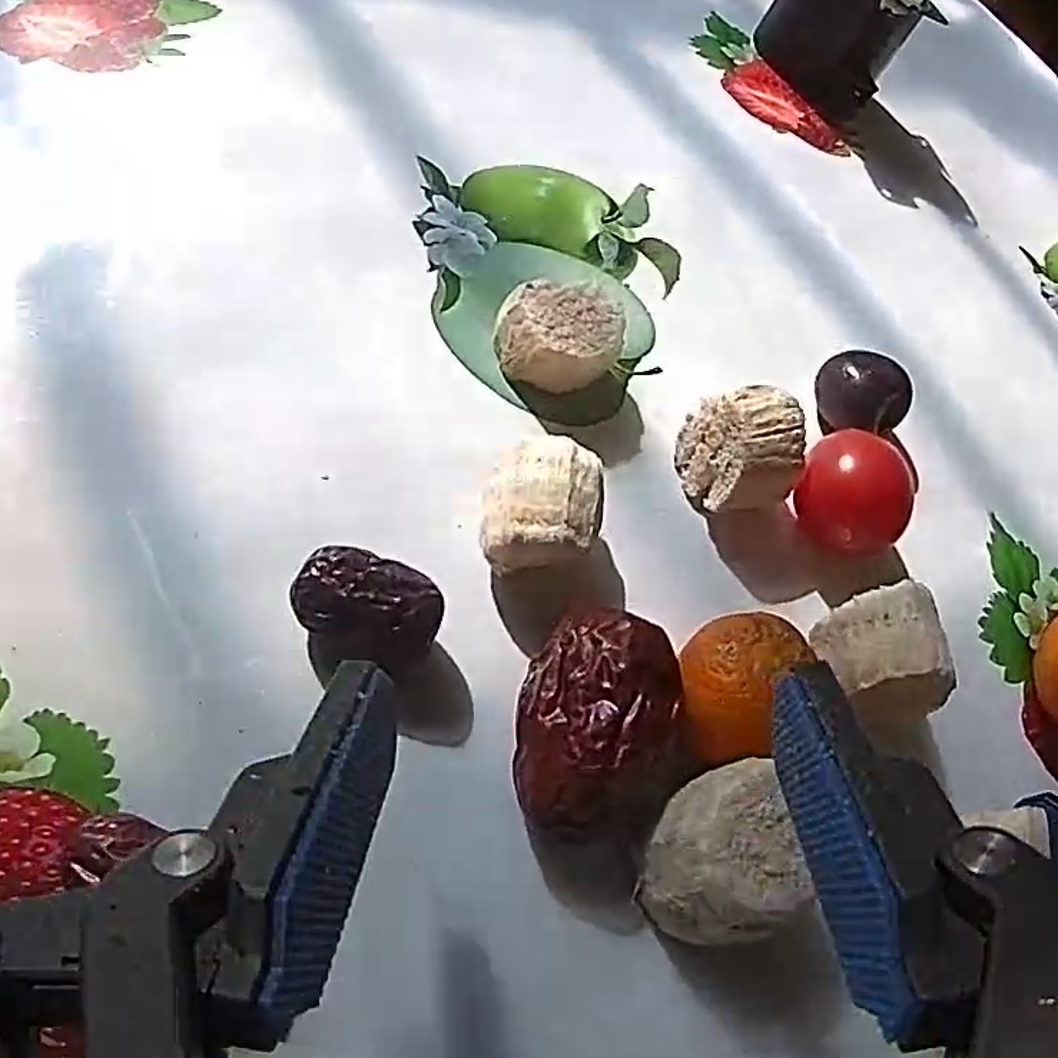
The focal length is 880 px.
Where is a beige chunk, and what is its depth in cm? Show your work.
Location: (544, 496)
Opposite edges: (541, 437), (541, 564)
Apparent size = 564 - 437 = 127 px
Physical size ~ 2.4 cm
Depth = focal length * physical size / apparent size = 880 * 2.4 / 127 = 16.6 cm
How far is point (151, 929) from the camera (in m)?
0.063
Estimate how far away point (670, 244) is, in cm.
25.0
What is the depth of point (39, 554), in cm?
13.9
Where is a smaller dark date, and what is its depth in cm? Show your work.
Location: (370, 606)
Opposite edges: (293, 581), (436, 633)
Apparent size = sqrt((436 - 293)**2 + (633 - 581)**2) = 152 px
Physical size ~ 2.6 cm
Depth = focal length * physical size / apparent size = 880 * 2.6 / 152 = 15.1 cm
